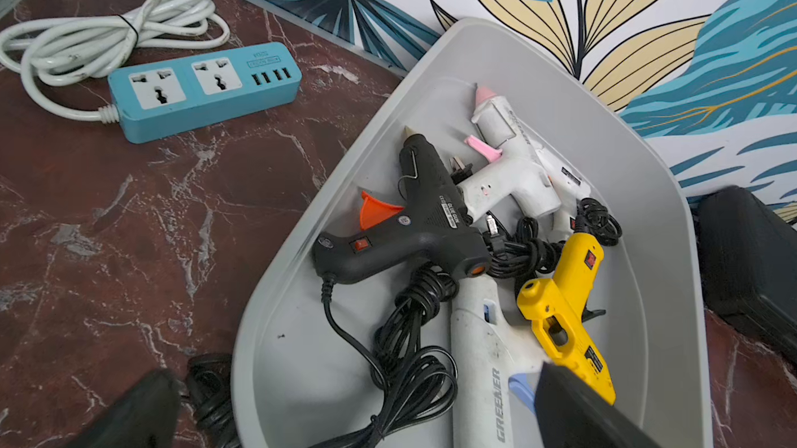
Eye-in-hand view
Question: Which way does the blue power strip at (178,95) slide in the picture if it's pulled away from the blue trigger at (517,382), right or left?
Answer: left

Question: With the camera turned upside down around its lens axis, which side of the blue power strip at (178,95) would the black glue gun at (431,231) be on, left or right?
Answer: left

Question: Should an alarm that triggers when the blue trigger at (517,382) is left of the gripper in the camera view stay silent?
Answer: yes

